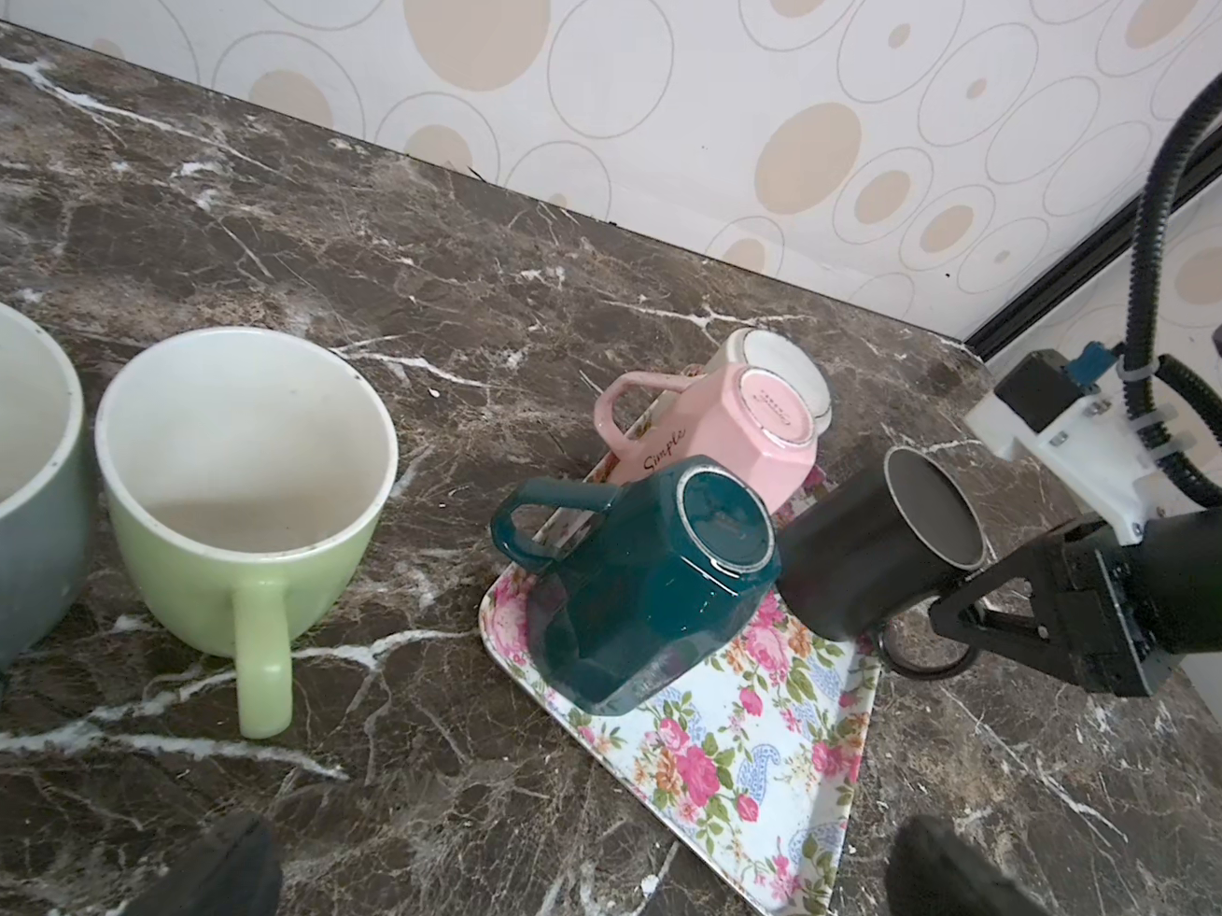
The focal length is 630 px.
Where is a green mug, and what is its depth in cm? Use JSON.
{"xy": [245, 440], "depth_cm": 23.4}
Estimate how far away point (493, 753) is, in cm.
28.0
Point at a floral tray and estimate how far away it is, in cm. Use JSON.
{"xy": [737, 752], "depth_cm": 33.3}
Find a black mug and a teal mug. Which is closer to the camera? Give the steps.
Black mug: pixel (886, 542), depth ≈ 35.3 cm
Teal mug: pixel (662, 584), depth ≈ 23.9 cm
Comparison: 23.9 < 35.3
Closer: teal mug
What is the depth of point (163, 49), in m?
0.425
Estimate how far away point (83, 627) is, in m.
0.236
